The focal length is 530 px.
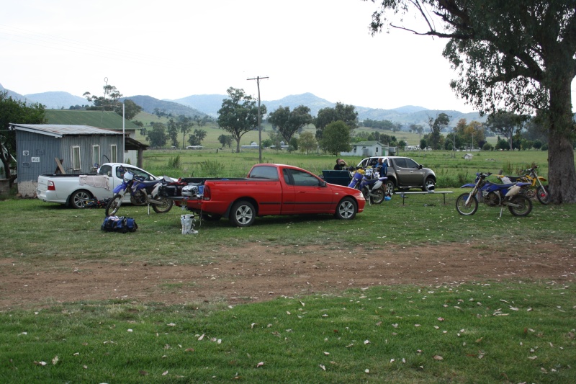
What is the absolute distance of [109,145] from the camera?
81.5 ft

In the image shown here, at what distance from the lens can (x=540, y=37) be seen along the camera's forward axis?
1783cm

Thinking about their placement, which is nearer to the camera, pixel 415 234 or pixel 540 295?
pixel 540 295

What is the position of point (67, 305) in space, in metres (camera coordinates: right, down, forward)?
(-2.64, 1.35, 6.33)

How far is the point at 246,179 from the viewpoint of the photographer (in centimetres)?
1391

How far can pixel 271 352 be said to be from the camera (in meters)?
4.79

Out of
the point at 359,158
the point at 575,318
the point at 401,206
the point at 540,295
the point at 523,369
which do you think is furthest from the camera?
the point at 359,158

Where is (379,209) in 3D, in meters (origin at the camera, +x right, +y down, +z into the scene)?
(3.10, 0.59, 17.98)

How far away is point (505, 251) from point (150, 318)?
24.9 feet

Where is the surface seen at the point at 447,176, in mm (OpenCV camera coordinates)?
(10057, -999, 33344)

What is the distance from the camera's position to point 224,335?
17.1 feet

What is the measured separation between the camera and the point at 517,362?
15.3 ft

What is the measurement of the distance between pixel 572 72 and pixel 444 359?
16.9 meters

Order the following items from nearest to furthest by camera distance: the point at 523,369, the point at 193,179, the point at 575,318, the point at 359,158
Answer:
the point at 523,369
the point at 575,318
the point at 193,179
the point at 359,158

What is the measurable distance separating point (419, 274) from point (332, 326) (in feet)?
11.4

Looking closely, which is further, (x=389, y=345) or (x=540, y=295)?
(x=540, y=295)

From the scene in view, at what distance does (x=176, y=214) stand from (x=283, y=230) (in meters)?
4.51

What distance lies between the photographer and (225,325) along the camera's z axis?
5.51 m

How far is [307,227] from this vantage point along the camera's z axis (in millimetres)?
13812

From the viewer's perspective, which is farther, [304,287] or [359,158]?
[359,158]

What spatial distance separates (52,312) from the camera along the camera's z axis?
5965 mm

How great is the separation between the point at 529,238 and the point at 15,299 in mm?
10384

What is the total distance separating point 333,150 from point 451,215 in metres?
56.9
